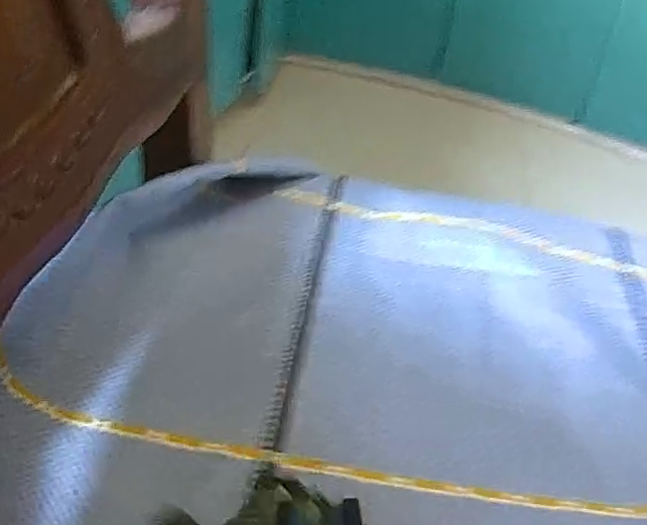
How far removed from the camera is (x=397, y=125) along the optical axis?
4.893ft

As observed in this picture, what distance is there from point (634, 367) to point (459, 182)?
3.579 feet

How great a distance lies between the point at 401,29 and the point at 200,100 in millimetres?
1451

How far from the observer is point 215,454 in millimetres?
195

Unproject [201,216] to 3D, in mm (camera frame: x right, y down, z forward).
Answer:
(-59, -23, 297)

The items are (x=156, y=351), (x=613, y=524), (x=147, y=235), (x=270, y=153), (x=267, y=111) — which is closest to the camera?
(x=613, y=524)

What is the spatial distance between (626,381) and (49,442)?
231 mm

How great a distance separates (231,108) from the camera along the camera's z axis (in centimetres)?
143.4

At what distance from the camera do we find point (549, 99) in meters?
1.636

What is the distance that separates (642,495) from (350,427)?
113mm

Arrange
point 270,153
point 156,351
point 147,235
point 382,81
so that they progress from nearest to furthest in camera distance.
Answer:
point 156,351 → point 147,235 → point 270,153 → point 382,81

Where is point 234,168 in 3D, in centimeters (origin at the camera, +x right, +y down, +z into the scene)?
(-4.4, -4.7, 30.3)

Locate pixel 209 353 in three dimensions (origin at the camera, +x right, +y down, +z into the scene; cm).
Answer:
(-4.4, 3.4, 23.2)

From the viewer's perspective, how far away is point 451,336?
254 millimetres

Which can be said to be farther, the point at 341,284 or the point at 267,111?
the point at 267,111

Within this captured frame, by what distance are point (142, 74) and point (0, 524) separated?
6.78 inches

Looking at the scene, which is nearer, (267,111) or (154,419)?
(154,419)

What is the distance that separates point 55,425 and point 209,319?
3.03 inches

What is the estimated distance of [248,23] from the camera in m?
1.318

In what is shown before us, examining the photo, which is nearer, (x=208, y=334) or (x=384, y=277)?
(x=208, y=334)

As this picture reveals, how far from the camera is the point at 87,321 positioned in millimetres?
226

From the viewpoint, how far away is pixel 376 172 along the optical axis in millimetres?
1285

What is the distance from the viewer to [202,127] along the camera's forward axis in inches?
12.36
